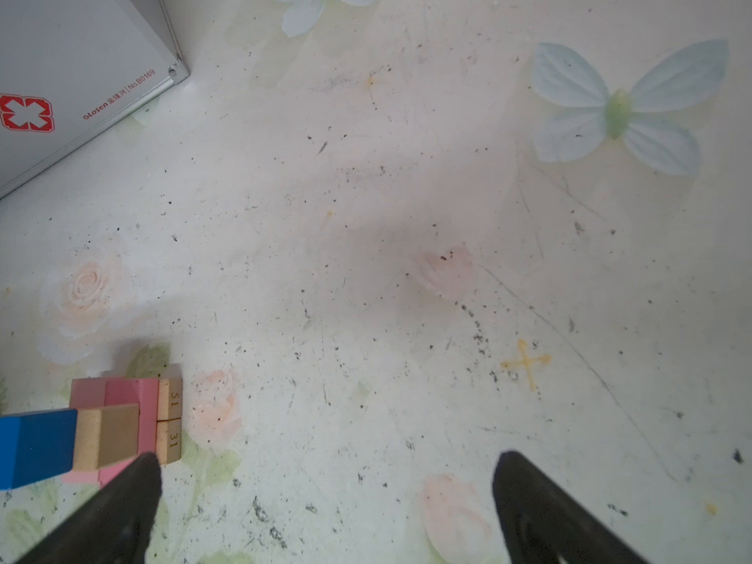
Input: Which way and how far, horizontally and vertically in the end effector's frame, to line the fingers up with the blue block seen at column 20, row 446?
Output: Left by 144 mm and down by 51 mm
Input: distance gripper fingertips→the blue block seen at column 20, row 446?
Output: Approximately 160 mm
